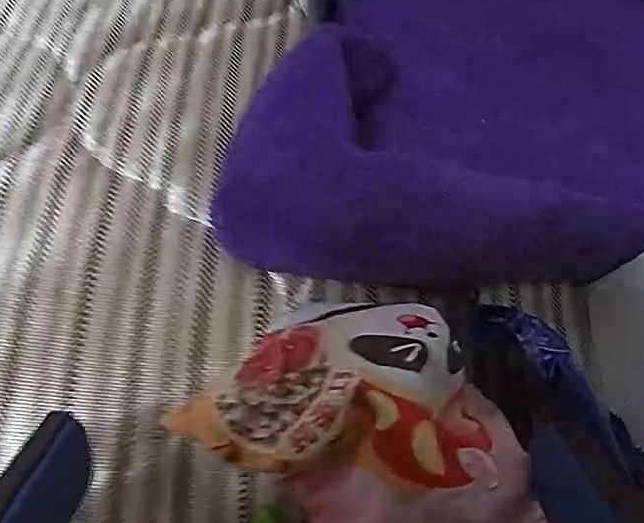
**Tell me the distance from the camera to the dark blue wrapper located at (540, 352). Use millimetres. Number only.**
135

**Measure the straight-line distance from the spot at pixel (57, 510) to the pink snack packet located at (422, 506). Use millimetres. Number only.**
62

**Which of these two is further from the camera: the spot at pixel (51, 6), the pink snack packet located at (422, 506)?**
spot at pixel (51, 6)

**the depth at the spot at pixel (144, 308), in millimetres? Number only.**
155

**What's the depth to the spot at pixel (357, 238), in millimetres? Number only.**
158

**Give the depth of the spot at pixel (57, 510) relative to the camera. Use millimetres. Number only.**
92

